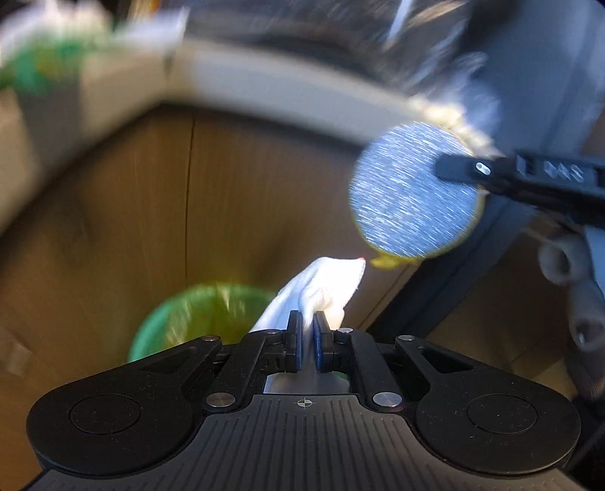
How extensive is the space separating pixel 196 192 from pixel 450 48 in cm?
44.0

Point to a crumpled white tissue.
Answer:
(325, 280)

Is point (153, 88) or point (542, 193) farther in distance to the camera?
point (153, 88)

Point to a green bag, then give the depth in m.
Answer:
[197, 314], 0.420 m

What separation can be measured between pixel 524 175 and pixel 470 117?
0.946ft

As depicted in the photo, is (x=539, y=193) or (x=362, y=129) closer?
(x=539, y=193)

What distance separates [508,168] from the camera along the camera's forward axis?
0.166m

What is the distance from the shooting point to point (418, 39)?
0.307 metres

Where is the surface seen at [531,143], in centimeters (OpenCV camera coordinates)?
(33.2, -15.7, 29.0)

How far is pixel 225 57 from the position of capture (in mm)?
233

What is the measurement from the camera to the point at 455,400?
0.175 feet

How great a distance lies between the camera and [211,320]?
1.416 ft

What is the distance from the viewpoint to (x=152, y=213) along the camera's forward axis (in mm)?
338

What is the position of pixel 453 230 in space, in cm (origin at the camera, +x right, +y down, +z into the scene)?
(12.3, -1.6, 20.8)

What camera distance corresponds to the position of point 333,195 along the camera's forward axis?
350 millimetres

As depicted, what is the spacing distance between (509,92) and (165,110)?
49.5 centimetres

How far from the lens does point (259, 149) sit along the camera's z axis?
0.998 feet

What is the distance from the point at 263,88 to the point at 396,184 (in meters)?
0.158

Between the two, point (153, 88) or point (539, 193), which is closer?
point (539, 193)
